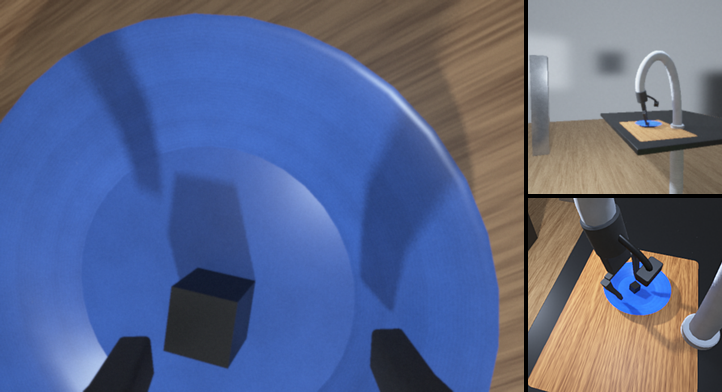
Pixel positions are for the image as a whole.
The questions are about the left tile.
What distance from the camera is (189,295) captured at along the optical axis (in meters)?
0.137

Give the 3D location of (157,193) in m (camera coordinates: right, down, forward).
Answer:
(-0.039, -0.001, 0.161)

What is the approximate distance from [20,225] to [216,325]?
8.8cm

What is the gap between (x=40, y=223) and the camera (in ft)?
0.544

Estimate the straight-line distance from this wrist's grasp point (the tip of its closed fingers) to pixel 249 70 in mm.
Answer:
87

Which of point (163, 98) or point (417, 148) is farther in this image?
point (163, 98)

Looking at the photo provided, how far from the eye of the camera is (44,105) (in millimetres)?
151

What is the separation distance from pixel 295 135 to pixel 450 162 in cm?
4.7

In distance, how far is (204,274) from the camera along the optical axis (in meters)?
0.153

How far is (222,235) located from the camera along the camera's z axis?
156 millimetres

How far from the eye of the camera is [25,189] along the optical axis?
0.162m

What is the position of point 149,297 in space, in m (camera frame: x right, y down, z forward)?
(-0.043, 0.039, 0.166)

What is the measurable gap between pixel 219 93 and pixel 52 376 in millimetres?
129

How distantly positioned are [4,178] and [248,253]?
94mm

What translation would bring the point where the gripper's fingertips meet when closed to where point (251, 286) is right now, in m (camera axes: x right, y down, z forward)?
(-0.004, -0.016, 0.021)

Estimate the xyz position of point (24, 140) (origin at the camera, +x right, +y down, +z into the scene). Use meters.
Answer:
(-0.085, -0.020, 0.155)

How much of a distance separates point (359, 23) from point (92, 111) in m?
0.096

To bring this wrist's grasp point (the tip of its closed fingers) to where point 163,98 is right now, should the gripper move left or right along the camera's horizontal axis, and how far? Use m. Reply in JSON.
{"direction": "left", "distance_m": 0.034}

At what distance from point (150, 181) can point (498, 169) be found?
119mm

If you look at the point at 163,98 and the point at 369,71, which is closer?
the point at 369,71

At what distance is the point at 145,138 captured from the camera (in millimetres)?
156

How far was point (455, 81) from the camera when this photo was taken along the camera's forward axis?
0.448ft

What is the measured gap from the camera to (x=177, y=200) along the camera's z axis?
159mm

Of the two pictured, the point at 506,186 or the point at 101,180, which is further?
the point at 101,180
